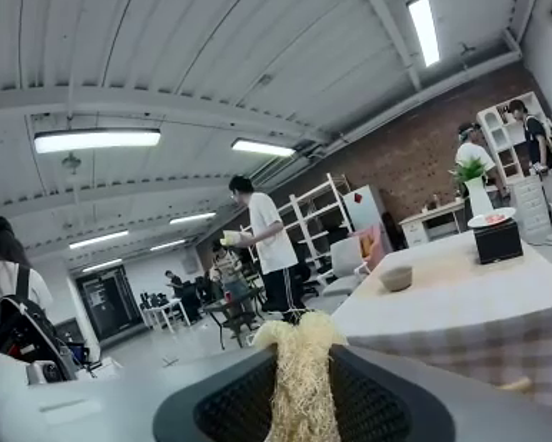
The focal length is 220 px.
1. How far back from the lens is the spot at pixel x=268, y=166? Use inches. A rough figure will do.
About 181 in.
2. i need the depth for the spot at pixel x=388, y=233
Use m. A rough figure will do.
3.36 m.
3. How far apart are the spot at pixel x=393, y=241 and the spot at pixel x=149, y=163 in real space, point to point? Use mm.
Estimated: 4158 mm.
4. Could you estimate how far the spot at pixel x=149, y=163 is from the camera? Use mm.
The spot at pixel x=149, y=163 sits about 3131 mm away.
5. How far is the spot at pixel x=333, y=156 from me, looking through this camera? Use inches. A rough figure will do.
It's about 173 in away.
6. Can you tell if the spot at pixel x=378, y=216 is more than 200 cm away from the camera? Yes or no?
Yes
